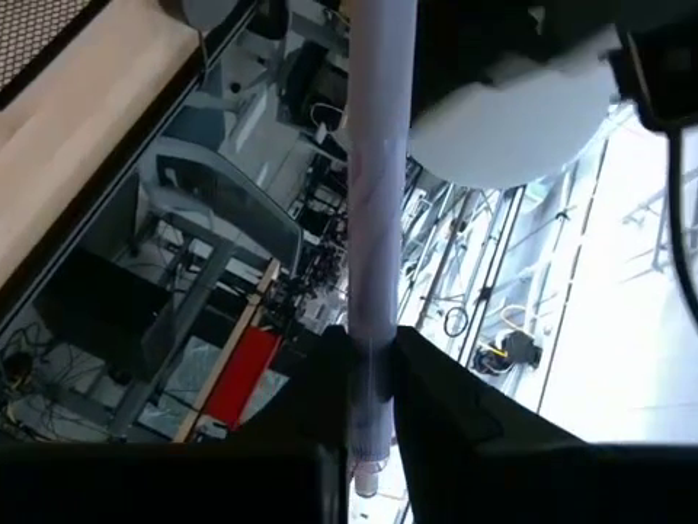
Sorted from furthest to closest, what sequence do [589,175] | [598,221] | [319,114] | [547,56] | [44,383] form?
[589,175] > [598,221] > [319,114] > [44,383] > [547,56]

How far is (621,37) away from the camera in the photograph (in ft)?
0.578

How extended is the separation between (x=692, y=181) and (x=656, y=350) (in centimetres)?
121.6

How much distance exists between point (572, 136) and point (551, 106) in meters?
0.041

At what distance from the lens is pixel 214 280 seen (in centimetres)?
268.2

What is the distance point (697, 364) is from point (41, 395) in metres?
3.675

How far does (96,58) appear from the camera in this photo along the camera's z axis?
0.363m

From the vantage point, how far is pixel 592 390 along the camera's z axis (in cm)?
332.5

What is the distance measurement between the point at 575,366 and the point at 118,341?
3134 millimetres

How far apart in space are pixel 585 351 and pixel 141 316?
3094 mm

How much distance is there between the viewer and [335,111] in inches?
127.26

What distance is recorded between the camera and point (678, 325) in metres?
2.992

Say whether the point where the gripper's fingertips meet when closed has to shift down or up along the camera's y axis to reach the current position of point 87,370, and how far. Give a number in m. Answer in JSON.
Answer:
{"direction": "down", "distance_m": 0.579}

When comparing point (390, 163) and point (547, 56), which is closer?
point (390, 163)

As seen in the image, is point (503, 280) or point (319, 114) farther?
point (503, 280)

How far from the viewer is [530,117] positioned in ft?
1.251

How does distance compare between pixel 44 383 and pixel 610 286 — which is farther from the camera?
pixel 610 286

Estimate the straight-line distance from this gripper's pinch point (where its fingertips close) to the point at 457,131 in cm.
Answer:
32.3

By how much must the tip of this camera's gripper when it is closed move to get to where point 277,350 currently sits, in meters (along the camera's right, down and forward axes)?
(-0.426, 0.492, 2.586)

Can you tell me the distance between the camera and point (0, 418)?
2.263 meters

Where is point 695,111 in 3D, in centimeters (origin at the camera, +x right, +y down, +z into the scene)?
(12.5, -5.4, 17.6)

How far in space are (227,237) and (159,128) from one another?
232.6cm

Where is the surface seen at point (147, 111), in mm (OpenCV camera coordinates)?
(-209, -156, 472)

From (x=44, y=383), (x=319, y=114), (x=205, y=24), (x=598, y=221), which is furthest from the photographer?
(x=598, y=221)

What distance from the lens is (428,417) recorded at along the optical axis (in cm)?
7.2

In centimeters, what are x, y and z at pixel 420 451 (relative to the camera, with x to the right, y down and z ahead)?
(1.1, 3.1, 7.6)

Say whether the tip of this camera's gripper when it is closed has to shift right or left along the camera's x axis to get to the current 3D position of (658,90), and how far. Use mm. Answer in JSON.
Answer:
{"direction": "right", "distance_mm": 110}
